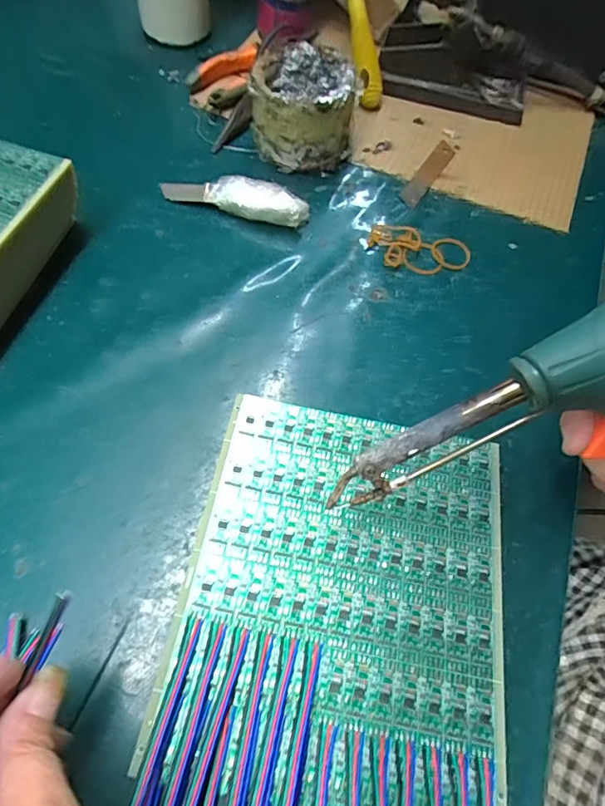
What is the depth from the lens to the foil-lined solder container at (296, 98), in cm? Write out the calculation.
Edges: (301, 39), (301, 172)
Physical size across the view ~ 10.8 cm
Size in pixels = 172 - 39 = 133 px
Focal length ~ 480 px
Distance from the camera = focal length * physical size / size in pixels = 480 * 10.8 / 133 = 39.0 cm
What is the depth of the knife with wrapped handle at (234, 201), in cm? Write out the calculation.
Edges: (159, 185), (309, 216)
Physical size across the view ~ 11.9 cm
Size in pixels = sqrt((309 - 159)**2 + (216 - 185)**2) = 153 px
Distance from the camera = focal length * physical size / size in pixels = 480 * 11.9 / 153 = 37.3 cm
